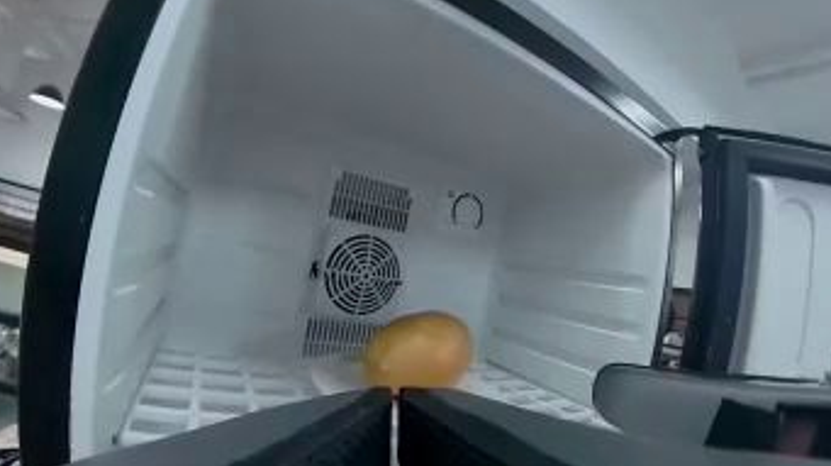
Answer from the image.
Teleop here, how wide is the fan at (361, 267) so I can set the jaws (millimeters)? The fan at (361, 267): about 85 mm.
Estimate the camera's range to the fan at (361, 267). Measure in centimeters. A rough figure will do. The depth is 37 cm.
